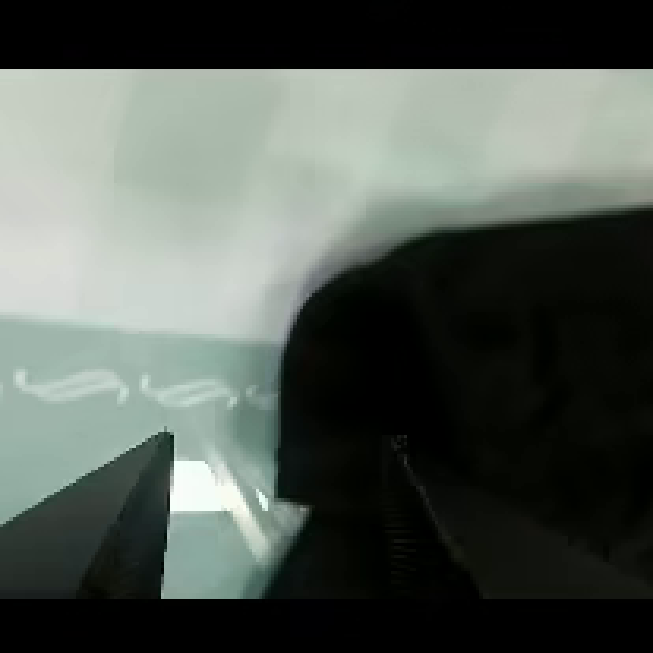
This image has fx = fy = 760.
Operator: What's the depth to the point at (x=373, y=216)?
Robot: The depth is 237mm.
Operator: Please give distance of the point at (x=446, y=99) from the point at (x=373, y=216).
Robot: About 42mm, straight-line.
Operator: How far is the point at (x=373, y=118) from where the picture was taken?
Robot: Looks like 224mm.
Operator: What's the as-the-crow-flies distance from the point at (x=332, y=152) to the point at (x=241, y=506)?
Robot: They're about 121mm apart.
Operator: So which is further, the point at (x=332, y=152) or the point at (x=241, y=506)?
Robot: Farther: the point at (x=241, y=506)
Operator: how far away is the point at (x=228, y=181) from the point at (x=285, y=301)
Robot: Looks like 43mm.
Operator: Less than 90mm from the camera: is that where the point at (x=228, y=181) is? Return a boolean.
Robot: false
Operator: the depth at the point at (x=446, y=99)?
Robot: Looks like 236mm.
